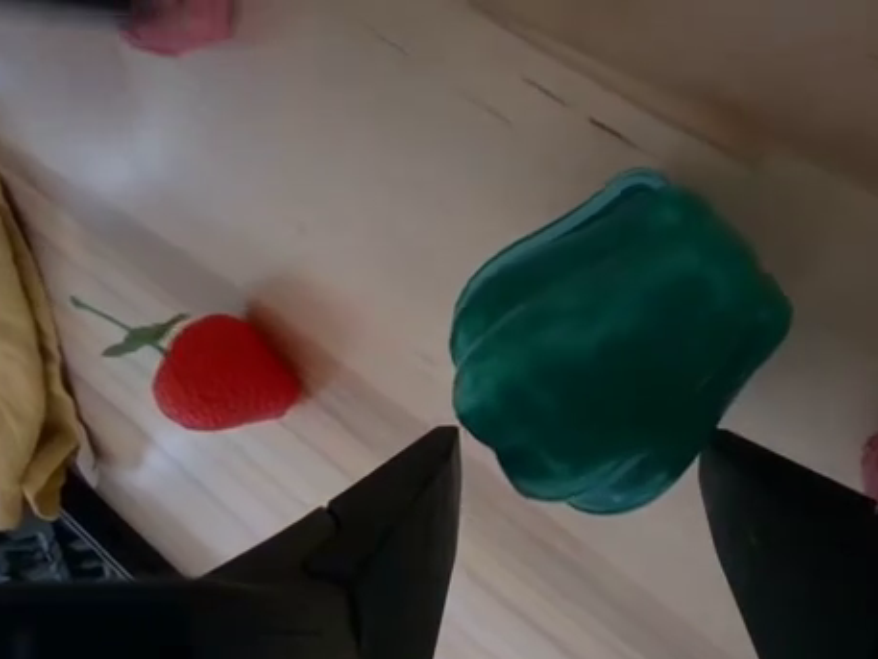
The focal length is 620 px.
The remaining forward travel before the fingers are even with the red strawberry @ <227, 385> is 8 cm.
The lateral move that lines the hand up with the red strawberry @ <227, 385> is 10 cm left.
